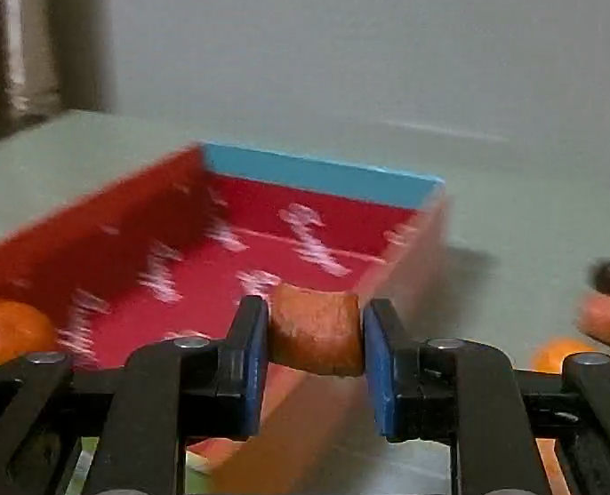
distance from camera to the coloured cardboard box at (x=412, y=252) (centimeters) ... 31.0
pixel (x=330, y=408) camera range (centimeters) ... 25.3
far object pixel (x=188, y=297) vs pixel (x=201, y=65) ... pixel (x=201, y=65)
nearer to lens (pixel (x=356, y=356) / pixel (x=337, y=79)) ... pixel (x=356, y=356)
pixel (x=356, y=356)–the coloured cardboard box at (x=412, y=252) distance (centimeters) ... 19.4
